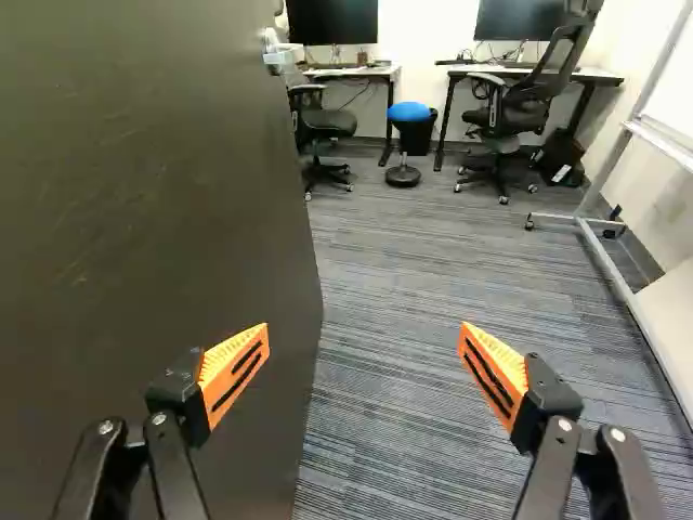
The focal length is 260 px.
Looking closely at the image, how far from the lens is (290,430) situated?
0.73 meters

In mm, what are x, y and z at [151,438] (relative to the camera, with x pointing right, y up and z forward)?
(-80, -65, 98)

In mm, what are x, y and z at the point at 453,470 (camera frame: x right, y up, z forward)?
(316, -646, 829)

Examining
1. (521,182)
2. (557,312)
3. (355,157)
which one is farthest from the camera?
(355,157)

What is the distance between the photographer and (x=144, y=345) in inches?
9.66

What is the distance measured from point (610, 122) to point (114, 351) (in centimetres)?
292.8

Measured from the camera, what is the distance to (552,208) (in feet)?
6.33

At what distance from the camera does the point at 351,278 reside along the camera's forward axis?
1.46 meters

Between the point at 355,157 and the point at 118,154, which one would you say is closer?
the point at 118,154

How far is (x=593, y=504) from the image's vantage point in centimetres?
9.3

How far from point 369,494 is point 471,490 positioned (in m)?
0.32

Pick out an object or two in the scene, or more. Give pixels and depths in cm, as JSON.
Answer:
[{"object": "blue stool", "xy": [412, 114], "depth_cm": 187.0}, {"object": "dark door", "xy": [152, 184], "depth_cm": 24.9}]

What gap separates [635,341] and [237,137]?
168.0 cm

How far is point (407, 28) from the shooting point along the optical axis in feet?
7.53

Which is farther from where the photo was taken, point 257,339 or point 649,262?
point 649,262

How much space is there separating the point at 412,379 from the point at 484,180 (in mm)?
1998

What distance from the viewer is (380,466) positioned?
0.84 m

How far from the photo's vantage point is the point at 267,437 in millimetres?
559
